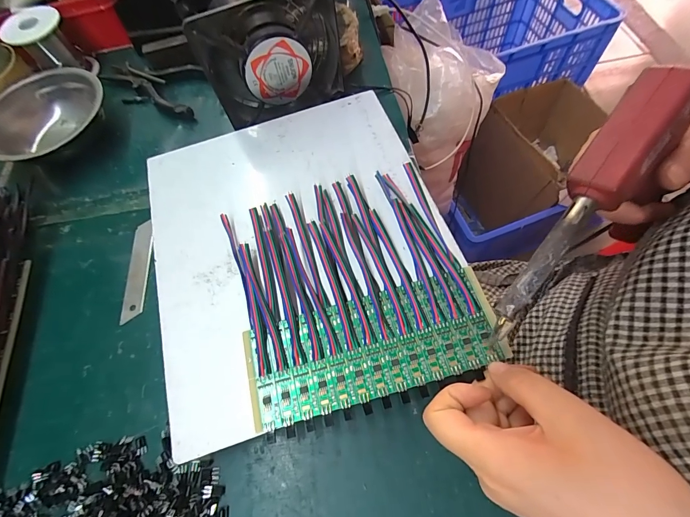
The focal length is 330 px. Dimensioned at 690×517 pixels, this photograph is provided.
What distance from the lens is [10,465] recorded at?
24.1 cm

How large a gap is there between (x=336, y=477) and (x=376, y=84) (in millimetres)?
370

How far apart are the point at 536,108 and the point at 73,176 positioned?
1.229 metres

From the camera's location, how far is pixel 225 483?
0.225 m

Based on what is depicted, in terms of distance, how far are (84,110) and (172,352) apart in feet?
1.101

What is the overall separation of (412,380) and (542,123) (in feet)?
4.054

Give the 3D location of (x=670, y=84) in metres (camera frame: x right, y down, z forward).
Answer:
(0.174, -0.092, 0.177)

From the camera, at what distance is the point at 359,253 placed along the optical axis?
24.7 cm

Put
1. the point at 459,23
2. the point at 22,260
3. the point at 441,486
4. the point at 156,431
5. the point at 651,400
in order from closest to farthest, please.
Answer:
the point at 651,400 < the point at 441,486 < the point at 156,431 < the point at 22,260 < the point at 459,23

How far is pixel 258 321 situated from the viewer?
233 mm

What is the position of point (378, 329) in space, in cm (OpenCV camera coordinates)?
(2.3, 4.8, 22.4)

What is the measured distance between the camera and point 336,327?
22.8 cm

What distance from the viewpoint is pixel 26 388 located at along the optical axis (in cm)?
26.6

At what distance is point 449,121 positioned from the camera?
0.606m

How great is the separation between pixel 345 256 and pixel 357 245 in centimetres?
1.3

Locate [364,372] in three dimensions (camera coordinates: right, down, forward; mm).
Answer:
(13, 73, 213)

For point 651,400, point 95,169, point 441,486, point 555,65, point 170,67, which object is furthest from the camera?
point 555,65

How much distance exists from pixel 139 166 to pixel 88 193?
0.181 ft

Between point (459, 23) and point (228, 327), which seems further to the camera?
point (459, 23)

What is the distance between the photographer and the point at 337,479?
21.7 cm

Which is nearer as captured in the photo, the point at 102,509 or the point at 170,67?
the point at 102,509

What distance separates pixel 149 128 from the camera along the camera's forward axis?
1.246ft

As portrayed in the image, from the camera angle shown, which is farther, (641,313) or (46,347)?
(46,347)
